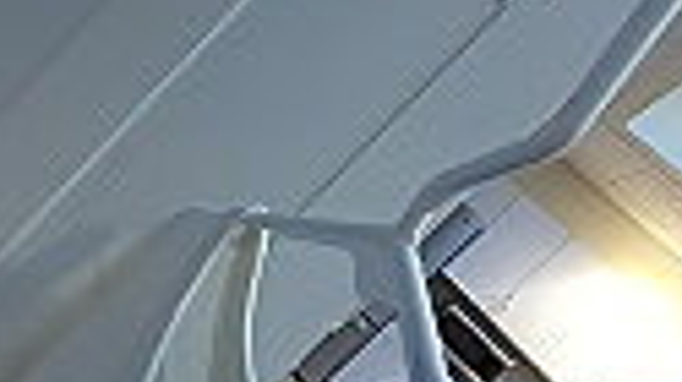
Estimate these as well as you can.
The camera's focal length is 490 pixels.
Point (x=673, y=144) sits 2.30 m from the camera.
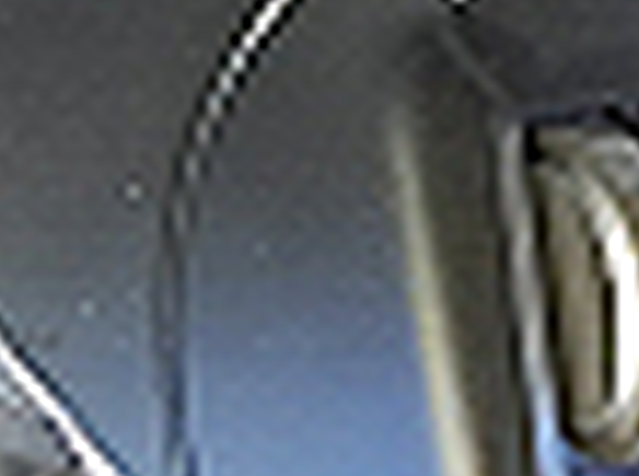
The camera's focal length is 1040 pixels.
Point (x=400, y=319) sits 0.41 m from the camera.
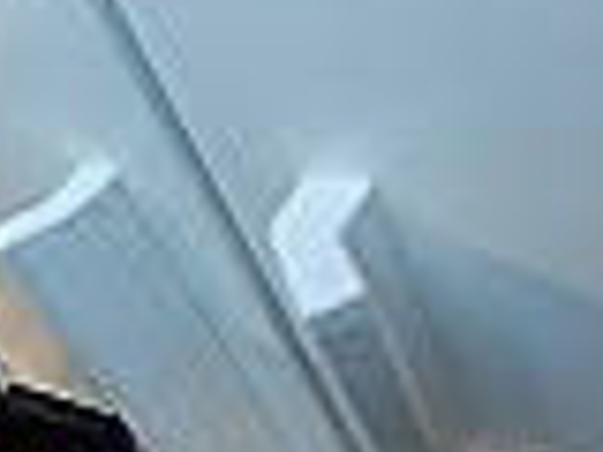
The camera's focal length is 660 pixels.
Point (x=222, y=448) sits 0.19 m from the camera.
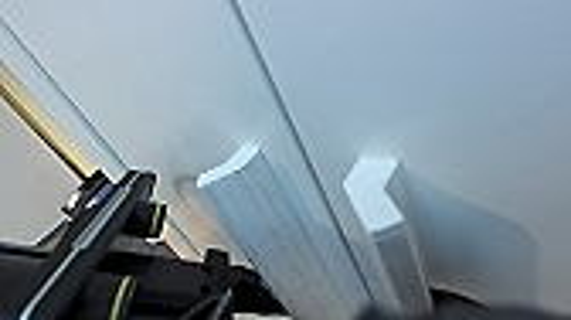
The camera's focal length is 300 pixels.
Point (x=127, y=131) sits 0.25 m from the camera.
